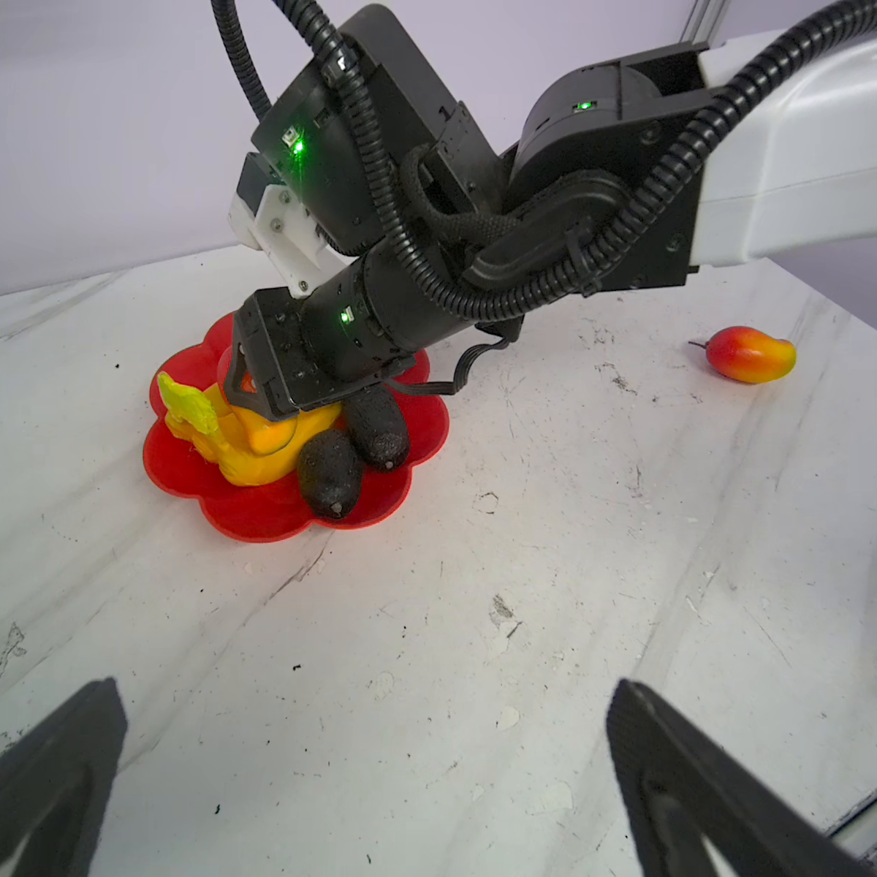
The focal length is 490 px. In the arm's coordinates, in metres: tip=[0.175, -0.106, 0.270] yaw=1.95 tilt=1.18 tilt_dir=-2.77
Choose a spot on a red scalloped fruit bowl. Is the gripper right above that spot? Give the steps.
Red scalloped fruit bowl: at (262, 513)
Going straight down, the gripper lands at: (357, 834)
Offset right in the picture ≈ -0.076 m
Offset up in the picture ≈ 0.187 m
Picture right, in the arm's axes = (cos(yaw), sin(yaw)) = (cos(1.95), sin(1.95)) = (-0.370, 0.929)
Picture up, in the arm's axes = (-sin(yaw), cos(yaw)) = (-0.929, -0.370)
Move = offset right × picture right + offset up × picture up = -0.076 × (-0.370, 0.929) + 0.187 × (-0.929, -0.370) = (-0.146, -0.140) m
Target = tip + move = (0.175, -0.106) + (-0.146, -0.140) = (0.029, -0.246) m
Length of the move = √((-0.146)² + (-0.140)²) = 0.202 m
Lined up (within 0.02 m)? 0.202 ≥ 0.02, so no
